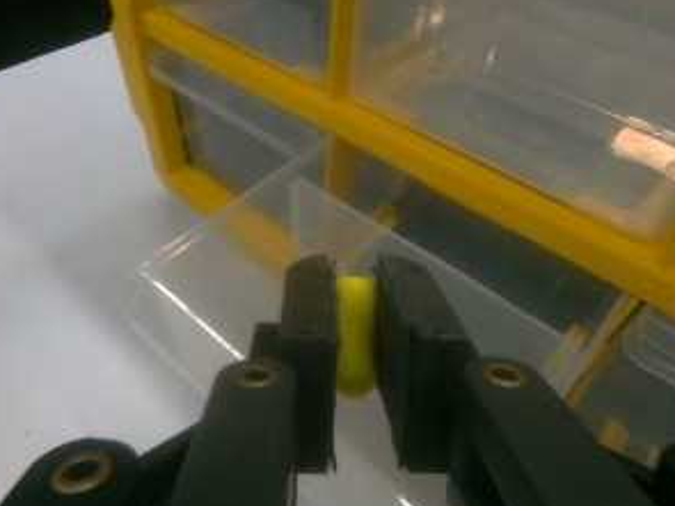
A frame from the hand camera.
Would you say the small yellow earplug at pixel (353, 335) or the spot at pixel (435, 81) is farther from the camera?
the spot at pixel (435, 81)

